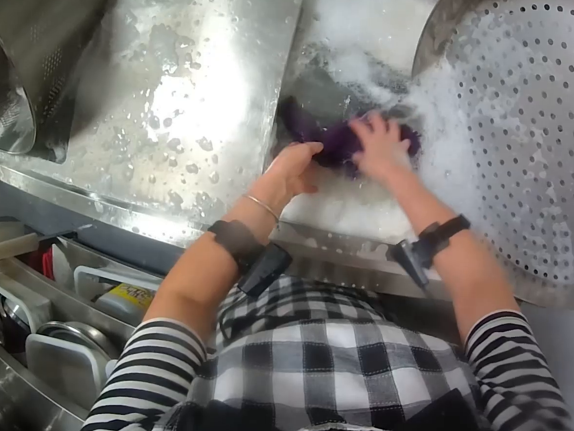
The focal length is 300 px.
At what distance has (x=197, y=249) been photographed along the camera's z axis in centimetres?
32.9

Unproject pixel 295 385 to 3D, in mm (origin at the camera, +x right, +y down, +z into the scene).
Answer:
(6, 132, 205)

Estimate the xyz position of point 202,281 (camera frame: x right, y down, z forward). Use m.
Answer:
(-0.089, 0.070, 0.306)

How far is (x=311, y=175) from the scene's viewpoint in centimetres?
53.8

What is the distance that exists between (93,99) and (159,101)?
0.539 ft

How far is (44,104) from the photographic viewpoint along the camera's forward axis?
41.3cm

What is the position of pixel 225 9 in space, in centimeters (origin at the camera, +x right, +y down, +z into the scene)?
(-11.5, -37.3, 44.7)

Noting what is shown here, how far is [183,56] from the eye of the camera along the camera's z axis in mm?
459

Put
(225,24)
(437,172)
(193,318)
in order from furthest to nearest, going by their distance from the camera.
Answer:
(437,172), (225,24), (193,318)

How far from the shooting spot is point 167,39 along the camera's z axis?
0.454 meters

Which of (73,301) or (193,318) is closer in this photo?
(193,318)

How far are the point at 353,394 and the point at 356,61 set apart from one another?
50.3cm

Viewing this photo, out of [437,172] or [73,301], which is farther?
[73,301]

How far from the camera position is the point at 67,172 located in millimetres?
505

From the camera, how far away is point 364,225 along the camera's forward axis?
514mm

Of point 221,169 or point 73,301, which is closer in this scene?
point 221,169

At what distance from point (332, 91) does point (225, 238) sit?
32.5 cm

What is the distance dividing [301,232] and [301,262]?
97 millimetres

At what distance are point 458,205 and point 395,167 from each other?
0.650 ft

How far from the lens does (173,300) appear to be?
294 mm

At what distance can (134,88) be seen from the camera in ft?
1.545

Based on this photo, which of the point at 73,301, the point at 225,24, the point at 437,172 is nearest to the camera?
the point at 225,24

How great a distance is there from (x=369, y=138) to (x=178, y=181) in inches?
13.07
